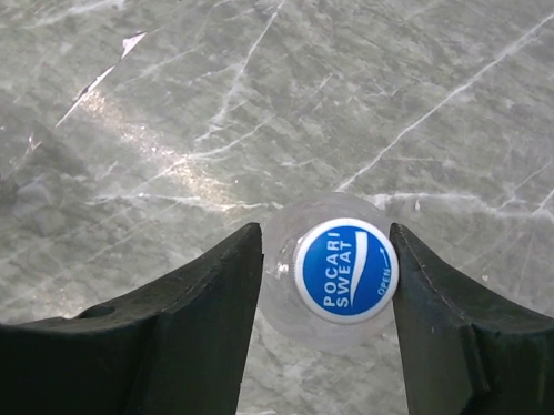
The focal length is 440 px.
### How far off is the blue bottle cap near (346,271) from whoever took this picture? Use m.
0.118 meters

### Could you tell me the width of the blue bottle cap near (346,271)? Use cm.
2.8 centimeters

